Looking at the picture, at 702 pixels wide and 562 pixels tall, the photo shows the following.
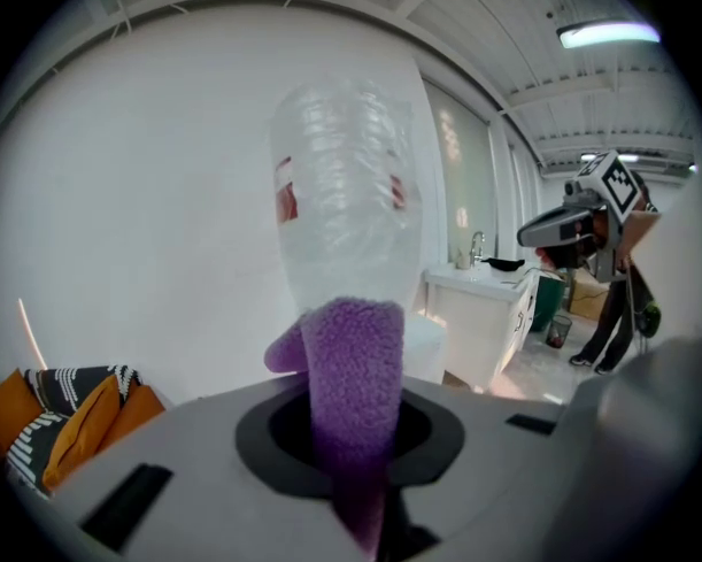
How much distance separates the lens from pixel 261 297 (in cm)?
64.1

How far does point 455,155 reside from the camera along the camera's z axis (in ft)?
3.935

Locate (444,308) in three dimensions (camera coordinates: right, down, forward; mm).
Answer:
(538, 158, 928)

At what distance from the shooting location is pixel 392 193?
24.8cm

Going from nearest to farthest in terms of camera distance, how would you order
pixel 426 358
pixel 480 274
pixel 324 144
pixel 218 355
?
pixel 324 144 < pixel 426 358 < pixel 218 355 < pixel 480 274

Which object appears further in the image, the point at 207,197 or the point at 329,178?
the point at 207,197

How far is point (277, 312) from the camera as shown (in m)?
0.677

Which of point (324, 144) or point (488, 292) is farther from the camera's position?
point (488, 292)

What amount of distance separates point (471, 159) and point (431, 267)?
136.9cm

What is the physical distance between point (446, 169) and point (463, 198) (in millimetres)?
310

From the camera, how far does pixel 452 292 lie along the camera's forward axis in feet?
2.825

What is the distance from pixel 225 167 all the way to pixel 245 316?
0.587 metres

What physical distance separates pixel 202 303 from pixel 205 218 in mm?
322

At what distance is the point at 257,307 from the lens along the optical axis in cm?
64.0

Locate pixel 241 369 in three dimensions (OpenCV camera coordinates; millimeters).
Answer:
(-481, 391, 637)

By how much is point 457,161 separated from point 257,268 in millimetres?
1752

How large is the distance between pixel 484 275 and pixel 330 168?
126.2cm

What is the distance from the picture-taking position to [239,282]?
1.955 ft

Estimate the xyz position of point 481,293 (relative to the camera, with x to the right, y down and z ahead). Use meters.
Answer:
(0.601, 0.056, 0.688)

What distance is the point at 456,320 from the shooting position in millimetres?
861

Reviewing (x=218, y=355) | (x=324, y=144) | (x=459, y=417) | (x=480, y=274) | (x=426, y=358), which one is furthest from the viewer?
(x=480, y=274)

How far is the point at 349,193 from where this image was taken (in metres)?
0.216

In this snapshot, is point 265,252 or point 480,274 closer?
point 265,252
